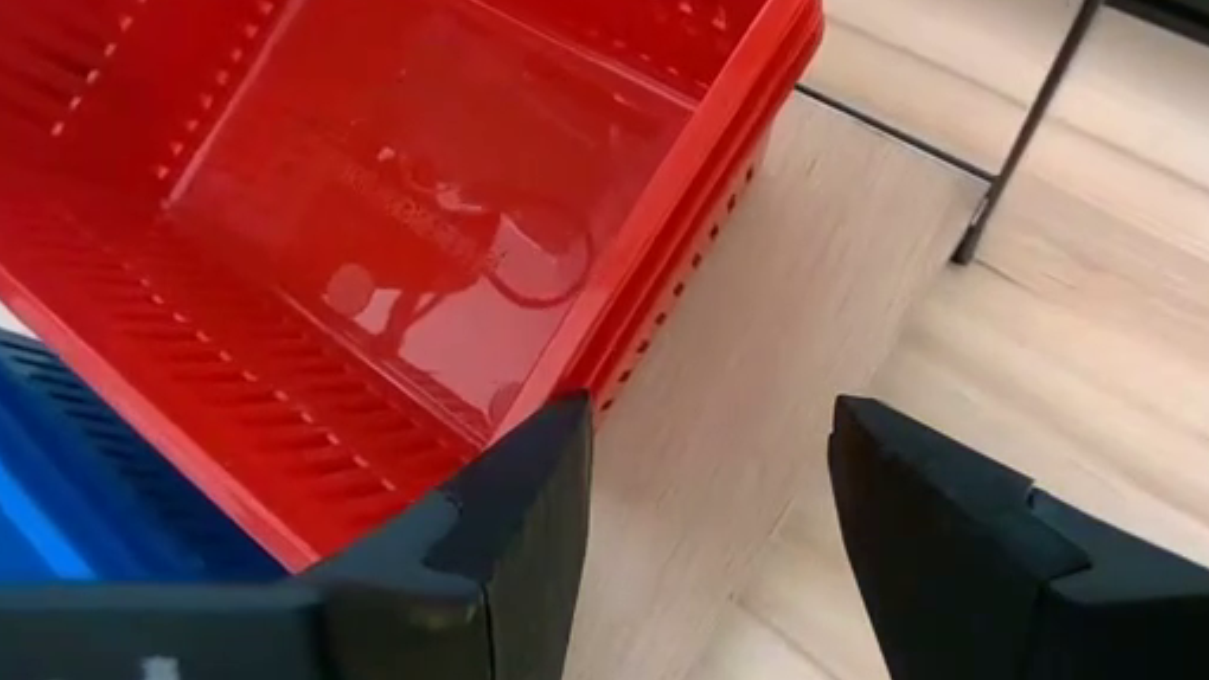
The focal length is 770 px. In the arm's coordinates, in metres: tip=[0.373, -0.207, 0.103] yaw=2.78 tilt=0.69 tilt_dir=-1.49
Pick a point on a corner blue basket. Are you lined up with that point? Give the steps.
Corner blue basket: pixel (39, 494)
Spot straight below the gripper: (791, 447)
Offset right in the picture ≈ -0.126 m
Offset up in the picture ≈ -0.010 m
Picture right, in the arm's axes = (cos(yaw), sin(yaw)) = (cos(2.78), sin(2.78)) = (-0.935, 0.354)
Picture up, in the arm's axes = (-sin(yaw), cos(yaw)) = (-0.354, -0.935)
Move = offset right × picture right + offset up × picture up = -0.126 × (-0.935, 0.354) + (-0.010) × (-0.354, -0.935) = (0.121, -0.035) m
Target = tip + move = (0.373, -0.207) + (0.121, -0.035) = (0.494, -0.242) m
Distance to move = √(0.121² + (-0.035)²) = 0.126 m
Lined up (within 0.02 m)? 0.126 ≥ 0.02, so no
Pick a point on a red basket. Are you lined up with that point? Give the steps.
Red basket: pixel (328, 100)
Spot straight below the gripper: (791, 447)
Offset right in the picture ≈ -0.114 m
Offset up in the picture ≈ 0.092 m
Picture right, in the arm's axes = (cos(yaw), sin(yaw)) = (cos(2.78), sin(2.78)) = (-0.935, 0.354)
Picture up, in the arm's axes = (-sin(yaw), cos(yaw)) = (-0.354, -0.935)
Move = offset right × picture right + offset up × picture up = -0.114 × (-0.935, 0.354) + 0.092 × (-0.354, -0.935) = (0.074, -0.126) m
Target = tip + move = (0.373, -0.207) + (0.074, -0.126) = (0.447, -0.333) m
Distance to move = √(0.074² + (-0.126)²) = 0.146 m
Lined up (within 0.02 m)? 0.146 ≥ 0.02, so no
